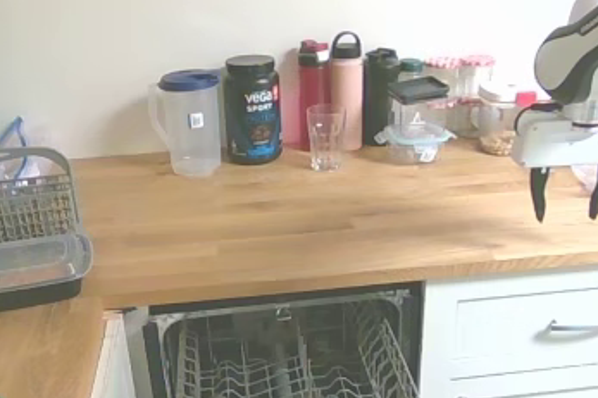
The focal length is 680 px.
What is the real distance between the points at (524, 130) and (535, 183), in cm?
10.3
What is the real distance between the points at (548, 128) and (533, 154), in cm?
4.4
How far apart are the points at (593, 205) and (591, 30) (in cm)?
37.0
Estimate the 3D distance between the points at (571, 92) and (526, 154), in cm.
17.3
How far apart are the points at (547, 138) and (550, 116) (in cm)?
3.4
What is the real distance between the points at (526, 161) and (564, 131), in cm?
6.8
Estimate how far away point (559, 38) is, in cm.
86.4
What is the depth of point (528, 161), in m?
1.023
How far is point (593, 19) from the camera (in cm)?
81.0
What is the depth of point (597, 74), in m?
0.840
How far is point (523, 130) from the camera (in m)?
1.012
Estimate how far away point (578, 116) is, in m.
0.983
